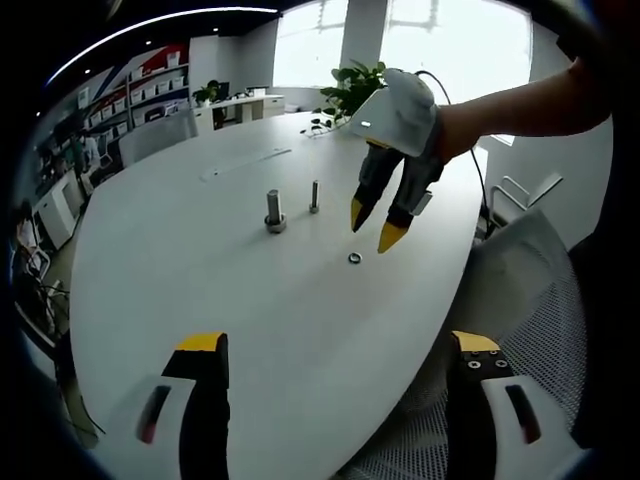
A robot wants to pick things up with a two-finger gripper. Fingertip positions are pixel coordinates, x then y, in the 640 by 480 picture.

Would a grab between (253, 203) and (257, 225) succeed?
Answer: No

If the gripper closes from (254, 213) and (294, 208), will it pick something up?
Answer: Yes

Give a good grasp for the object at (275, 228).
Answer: [[254, 211], [294, 207]]

